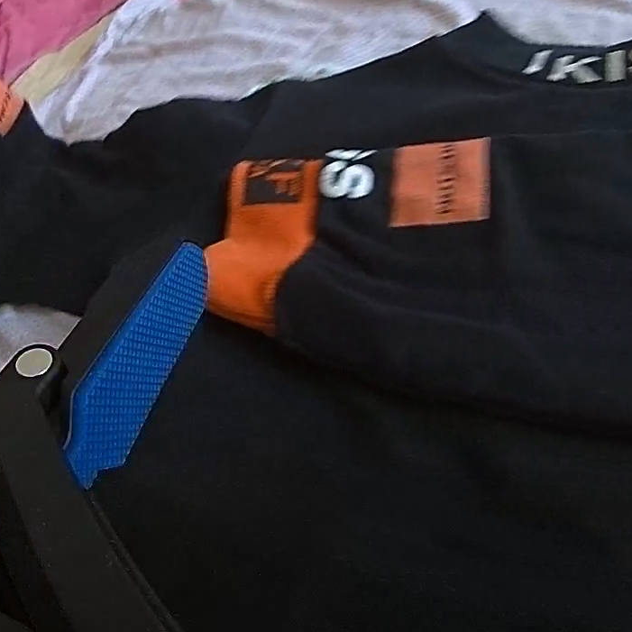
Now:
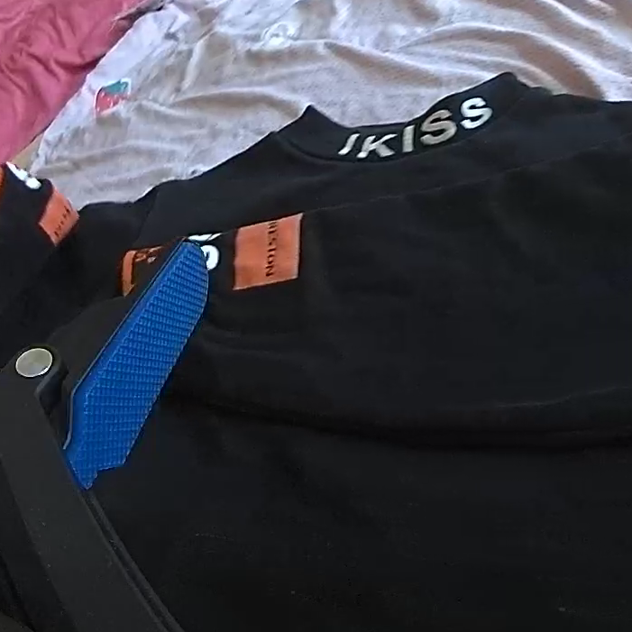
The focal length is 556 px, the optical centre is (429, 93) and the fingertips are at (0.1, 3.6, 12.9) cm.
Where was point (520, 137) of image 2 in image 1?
out of view
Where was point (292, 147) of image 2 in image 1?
[463, 56]
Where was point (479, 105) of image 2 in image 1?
out of view
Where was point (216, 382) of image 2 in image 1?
[378, 352]
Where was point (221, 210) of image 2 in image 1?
[366, 123]
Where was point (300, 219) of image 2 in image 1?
[486, 145]
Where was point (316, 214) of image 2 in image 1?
[507, 140]
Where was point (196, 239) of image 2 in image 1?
[337, 157]
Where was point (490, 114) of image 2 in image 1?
out of view
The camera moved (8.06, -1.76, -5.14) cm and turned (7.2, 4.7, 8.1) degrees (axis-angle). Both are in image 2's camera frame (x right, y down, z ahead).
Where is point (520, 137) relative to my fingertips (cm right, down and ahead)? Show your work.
In image 1: out of view, so can't triangulate
Depth by eye ~ 29.7 cm
Right of the camera = (x - centre x) * depth / focal length = (520 - 429) * 29.7 / 556 = 4.9 cm
Down from the camera = (y - centre y) * depth / focal length = (137 - 93) * 29.7 / 556 = 2.4 cm
From the fingertips = (right, down, depth) - fingertips = (4.9, 2.4, 29.7) - (0.1, 3.6, 12.9) = (4.8, -1.2, 16.8) cm
Between the fingers? no
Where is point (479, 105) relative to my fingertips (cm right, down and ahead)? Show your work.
In image 1: out of view, so can't triangulate
Depth by eye ~ 32.3 cm
Right of the camera = (x - centre x) * depth / focal length = (479 - 429) * 32.3 / 556 = 2.9 cm
Down from the camera = (y - centre y) * depth / focal length = (105 - 93) * 32.3 / 556 = 0.7 cm
From the fingertips = (right, down, depth) - fingertips = (2.9, 0.7, 32.3) - (0.1, 3.6, 12.9) = (2.8, -2.9, 19.4) cm
Between the fingers? no
